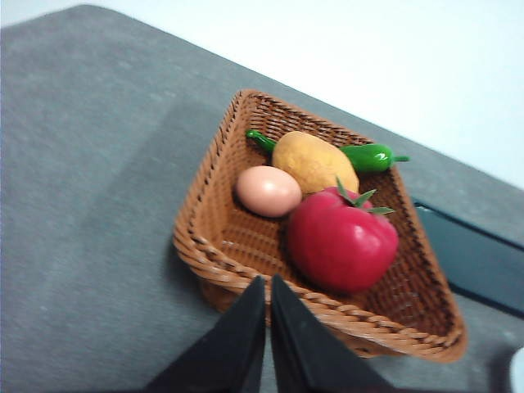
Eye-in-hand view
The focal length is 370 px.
<question>If the camera may only move in a straight line, which of the glossy red tomato at x=341, y=241 or the green pepper at x=373, y=156 is the longer trip to bump?</question>
<answer>the green pepper</answer>
<question>Would the left-right distance between the pale egg at x=268, y=190 and the green pepper at x=373, y=156 start shrinking if the pale egg at x=268, y=190 rolled toward the right of the picture?</question>
<answer>yes</answer>
<question>If the image is revealed gradually from the bottom up, which of the green pepper at x=373, y=156 or the glossy red tomato at x=341, y=241 appears first?</question>
<answer>the glossy red tomato</answer>
<question>Is the x-value of the pale egg at x=268, y=190 larger than that of the green pepper at x=373, y=156 in the image?</question>
<answer>no</answer>
<question>Taking image rows numbered from the bottom, is the row of the orange round fruit at x=315, y=162 minus the row of the glossy red tomato at x=341, y=241 positive or negative?</question>
<answer>positive</answer>
